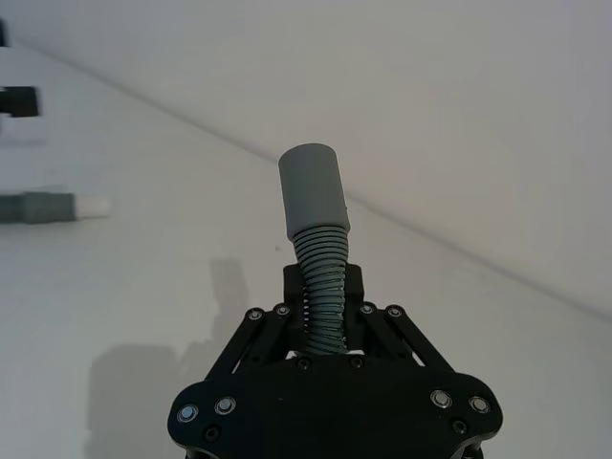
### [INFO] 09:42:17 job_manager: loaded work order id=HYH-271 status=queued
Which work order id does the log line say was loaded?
HYH-271

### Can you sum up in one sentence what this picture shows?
It shows my black gripper with a grey ribbed tube between its jaws, over a plain pale surface with a few blurry dark objects at the left edge.

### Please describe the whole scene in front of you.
My black jointed gripper is in the foreground, with a grey ribbed tube with a smooth end between its jaws. Behind it is a plain, pale surface with soft shadows and a diagonal line running across it. At the left edge there are blurry dark objects, including a grey cylindrical one with a white tip.

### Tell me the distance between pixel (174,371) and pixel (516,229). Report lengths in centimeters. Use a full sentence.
As the crow flies, pixel (174,371) to pixel (516,229) is 36.2 centimetres.

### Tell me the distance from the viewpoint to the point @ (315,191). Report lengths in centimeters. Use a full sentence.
In this image, the depth of the point @ (315,191) is roughly 17.2 centimetres.

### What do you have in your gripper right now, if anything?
I'm holding a grey ribbed tube with a smooth grey end.

